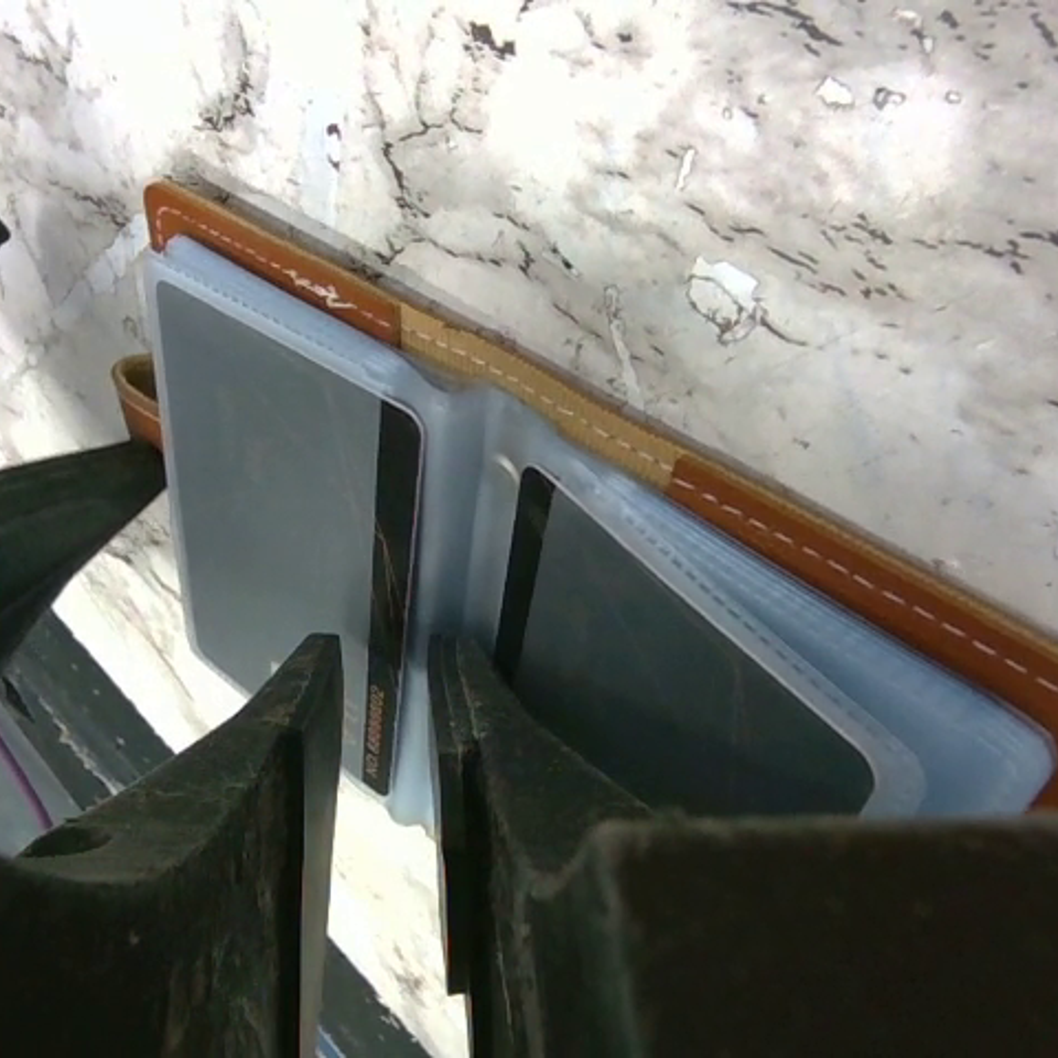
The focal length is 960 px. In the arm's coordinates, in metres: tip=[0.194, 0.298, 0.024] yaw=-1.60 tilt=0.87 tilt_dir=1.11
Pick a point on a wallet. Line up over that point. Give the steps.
Wallet: at (422, 494)
Where the gripper would land: (401, 645)
Gap right in the picture ≈ 0.005 m
Gap up in the picture ≈ 0.029 m
Picture right, in the arm's axes = (cos(yaw), sin(yaw)) = (cos(-1.60), sin(-1.60)) = (-0.029, -1.000)
Picture up, in the arm's axes = (-sin(yaw), cos(yaw)) = (1.000, -0.029)
Move = gap right * picture right + gap up * picture up = 0.005 * (-0.029, -1.000) + 0.029 * (1.000, -0.029) = (0.029, -0.006) m
Target = tip + move = (0.194, 0.298) + (0.029, -0.006) = (0.223, 0.292) m
Length of the move = sqrt(0.029^2 + (-0.006)^2) = 0.030 m
Lined up before moving (within 0.02 m)? 0.030 >= 0.02, so no
